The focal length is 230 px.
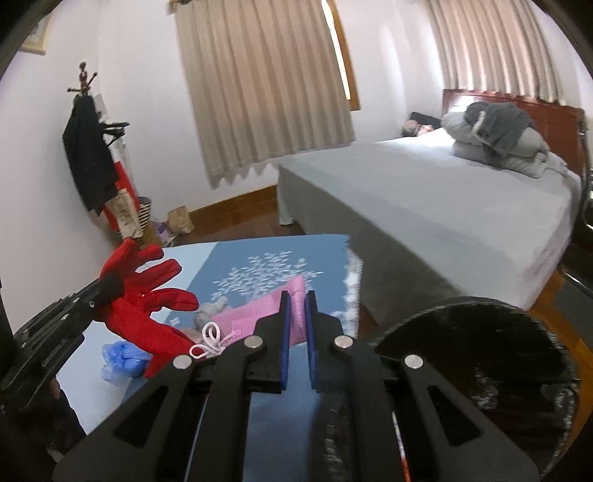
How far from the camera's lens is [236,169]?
2.073m

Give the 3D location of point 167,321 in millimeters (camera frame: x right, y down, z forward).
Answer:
(-246, 146, 358)

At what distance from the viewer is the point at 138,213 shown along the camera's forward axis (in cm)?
133.8

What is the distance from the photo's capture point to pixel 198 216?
7.015ft

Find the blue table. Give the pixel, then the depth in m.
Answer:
(259, 259), 0.477 m

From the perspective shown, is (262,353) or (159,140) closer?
(262,353)

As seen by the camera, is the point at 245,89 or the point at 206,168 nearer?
the point at 245,89

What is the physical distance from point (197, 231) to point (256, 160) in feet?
2.950

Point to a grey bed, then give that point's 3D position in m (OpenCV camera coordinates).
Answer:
(445, 207), at (0.457, -0.112, 0.592)

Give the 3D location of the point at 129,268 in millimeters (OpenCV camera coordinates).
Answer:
(-143, 22, 153)

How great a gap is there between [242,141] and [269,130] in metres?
0.269

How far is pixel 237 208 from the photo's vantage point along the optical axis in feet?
7.303

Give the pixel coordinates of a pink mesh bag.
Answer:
(259, 314)

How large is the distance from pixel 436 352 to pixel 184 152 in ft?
7.446

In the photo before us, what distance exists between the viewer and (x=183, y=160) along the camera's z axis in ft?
6.120

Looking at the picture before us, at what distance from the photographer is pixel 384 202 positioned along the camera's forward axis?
0.705 meters

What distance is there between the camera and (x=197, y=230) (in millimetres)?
2105

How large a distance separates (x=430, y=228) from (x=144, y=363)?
679 mm

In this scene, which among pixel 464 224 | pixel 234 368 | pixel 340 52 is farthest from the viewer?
pixel 340 52

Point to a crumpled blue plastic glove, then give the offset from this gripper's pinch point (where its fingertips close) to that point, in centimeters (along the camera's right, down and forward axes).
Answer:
(120,360), offset (-28.3, 14.9, 11.1)

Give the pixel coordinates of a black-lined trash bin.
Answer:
[481,371]

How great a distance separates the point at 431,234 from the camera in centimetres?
50.9
